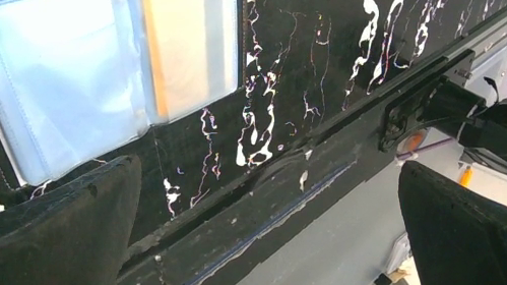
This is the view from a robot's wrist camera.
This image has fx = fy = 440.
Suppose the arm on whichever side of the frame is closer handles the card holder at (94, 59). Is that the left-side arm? yes
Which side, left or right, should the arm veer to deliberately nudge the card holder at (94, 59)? left
